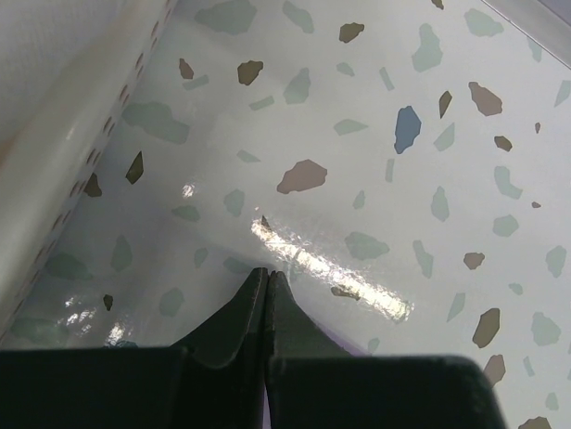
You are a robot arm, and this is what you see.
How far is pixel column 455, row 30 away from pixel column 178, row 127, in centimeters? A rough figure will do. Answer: 13 centimeters
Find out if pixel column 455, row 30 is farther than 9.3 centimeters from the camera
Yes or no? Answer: Yes
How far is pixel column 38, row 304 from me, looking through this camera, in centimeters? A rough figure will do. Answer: 14 centimeters
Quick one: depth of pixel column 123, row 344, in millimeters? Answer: 144 millimeters
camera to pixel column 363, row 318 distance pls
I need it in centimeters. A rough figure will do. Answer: 16 centimeters
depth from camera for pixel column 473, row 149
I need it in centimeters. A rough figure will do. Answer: 17 centimeters
